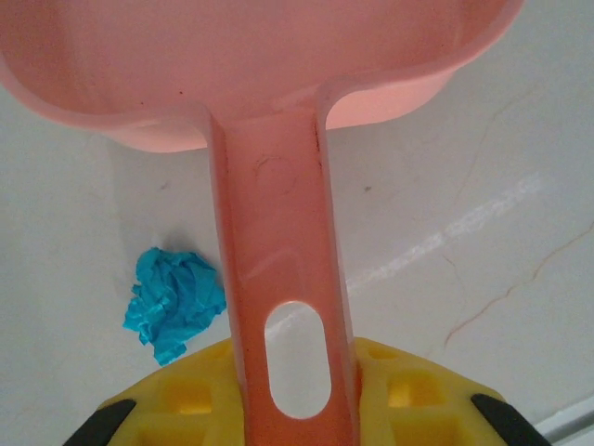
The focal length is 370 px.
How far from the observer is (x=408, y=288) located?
0.16 meters

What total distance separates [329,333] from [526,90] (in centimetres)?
13.3

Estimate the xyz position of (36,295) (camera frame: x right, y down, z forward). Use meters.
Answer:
(-0.115, 0.032, 0.159)

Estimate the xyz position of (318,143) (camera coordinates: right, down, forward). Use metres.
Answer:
(0.005, -0.017, 0.080)

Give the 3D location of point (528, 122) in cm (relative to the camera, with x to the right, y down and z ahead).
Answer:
(9.4, -4.1, 14.8)

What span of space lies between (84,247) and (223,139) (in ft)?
0.35

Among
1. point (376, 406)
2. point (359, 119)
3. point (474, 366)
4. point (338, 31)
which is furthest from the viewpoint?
point (474, 366)

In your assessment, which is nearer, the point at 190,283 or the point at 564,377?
the point at 190,283

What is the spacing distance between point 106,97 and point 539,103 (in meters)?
0.16

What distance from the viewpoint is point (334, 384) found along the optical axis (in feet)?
0.24

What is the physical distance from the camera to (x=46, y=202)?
5.93 inches

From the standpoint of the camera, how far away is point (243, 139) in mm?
83

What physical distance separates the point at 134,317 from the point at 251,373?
0.10 metres

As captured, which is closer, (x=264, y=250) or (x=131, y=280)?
(x=264, y=250)

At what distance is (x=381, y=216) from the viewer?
0.15 metres

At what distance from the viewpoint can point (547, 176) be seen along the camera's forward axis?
0.500ft

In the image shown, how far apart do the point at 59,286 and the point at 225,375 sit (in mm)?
125

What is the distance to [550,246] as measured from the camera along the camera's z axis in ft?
0.52

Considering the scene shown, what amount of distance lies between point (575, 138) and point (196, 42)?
0.15 metres

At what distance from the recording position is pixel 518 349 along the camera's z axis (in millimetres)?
169

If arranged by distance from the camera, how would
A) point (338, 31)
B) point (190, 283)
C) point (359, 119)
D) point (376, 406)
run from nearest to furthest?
point (376, 406) < point (359, 119) < point (338, 31) < point (190, 283)

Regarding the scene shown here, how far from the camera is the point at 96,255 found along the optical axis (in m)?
0.16
